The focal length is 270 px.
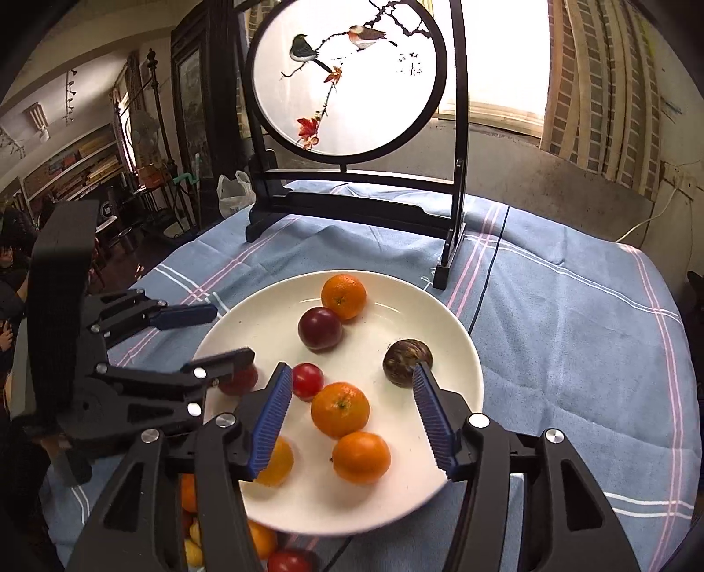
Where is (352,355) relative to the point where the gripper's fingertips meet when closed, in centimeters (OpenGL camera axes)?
(-0.2, -1.6, -12.1)

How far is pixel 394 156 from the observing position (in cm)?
99.3

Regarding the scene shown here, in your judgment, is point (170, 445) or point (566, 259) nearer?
point (170, 445)

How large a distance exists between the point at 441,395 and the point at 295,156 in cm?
136.4

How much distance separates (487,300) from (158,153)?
8.259ft

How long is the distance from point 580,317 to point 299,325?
13.21 inches

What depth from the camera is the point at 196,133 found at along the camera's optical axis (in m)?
1.223

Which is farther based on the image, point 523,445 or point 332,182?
point 332,182

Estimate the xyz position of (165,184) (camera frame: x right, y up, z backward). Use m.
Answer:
(-1.810, 1.106, -1.970)

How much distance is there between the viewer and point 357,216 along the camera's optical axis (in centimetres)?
40.3

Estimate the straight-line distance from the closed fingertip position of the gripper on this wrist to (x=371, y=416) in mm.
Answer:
95

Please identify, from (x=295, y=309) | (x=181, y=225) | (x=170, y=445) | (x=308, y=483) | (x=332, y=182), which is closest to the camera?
(x=170, y=445)

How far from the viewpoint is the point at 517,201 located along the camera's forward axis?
32.43 inches

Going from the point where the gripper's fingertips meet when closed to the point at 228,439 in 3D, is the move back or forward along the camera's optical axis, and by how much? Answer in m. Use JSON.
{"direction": "back", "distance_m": 0.062}

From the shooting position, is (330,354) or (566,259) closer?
(330,354)

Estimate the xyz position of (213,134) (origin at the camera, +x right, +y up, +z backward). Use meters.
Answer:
(-0.775, 0.913, -1.146)

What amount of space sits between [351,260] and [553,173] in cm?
85.0

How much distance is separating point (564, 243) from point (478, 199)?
0.196 meters

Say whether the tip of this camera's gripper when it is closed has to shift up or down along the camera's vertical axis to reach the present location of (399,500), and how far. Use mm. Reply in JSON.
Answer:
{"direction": "down", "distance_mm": 90}

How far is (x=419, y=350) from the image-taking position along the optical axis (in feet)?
0.714

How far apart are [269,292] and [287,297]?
0.069ft

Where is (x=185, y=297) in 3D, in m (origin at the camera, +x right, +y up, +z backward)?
(-0.248, 0.003, -0.345)

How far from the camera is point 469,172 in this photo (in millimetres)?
866

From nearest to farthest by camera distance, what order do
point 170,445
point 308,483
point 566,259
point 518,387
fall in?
point 170,445 → point 308,483 → point 518,387 → point 566,259

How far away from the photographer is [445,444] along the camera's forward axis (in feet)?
0.240

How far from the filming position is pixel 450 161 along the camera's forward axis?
879 mm

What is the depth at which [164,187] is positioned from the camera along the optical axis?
2.277 meters
